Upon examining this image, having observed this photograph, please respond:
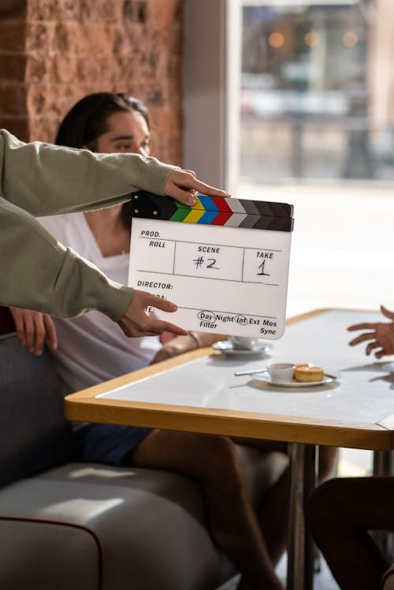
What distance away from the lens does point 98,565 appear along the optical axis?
335 cm

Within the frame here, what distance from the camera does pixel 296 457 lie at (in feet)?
11.5

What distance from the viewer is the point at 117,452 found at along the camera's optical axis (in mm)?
3999

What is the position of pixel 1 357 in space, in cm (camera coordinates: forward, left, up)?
(384, 49, -16)

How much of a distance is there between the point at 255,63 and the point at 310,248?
4.03 metres

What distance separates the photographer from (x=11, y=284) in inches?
103

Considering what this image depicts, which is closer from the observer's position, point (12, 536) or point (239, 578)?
point (12, 536)

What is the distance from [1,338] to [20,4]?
142 cm

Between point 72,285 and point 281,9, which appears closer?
point 72,285

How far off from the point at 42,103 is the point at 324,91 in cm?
1658

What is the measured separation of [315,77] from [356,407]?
18.4 m

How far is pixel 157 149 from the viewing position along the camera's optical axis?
20.3ft

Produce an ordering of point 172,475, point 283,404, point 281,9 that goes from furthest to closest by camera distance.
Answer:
1. point 281,9
2. point 172,475
3. point 283,404

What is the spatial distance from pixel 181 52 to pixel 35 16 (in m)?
1.72

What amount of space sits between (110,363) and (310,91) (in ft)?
57.6

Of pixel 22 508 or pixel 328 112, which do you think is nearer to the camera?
pixel 22 508

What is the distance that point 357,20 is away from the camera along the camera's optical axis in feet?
64.2

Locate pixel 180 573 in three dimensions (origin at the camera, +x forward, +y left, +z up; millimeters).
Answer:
(3663, 39, -673)

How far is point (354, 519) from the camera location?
3.18 metres

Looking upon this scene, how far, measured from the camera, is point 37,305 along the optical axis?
8.58ft

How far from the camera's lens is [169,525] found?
3631 mm

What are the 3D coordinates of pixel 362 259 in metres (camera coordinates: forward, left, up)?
(13.18, -1.43, 0.31)

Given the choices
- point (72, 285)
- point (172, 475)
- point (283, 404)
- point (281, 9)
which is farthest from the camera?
point (281, 9)
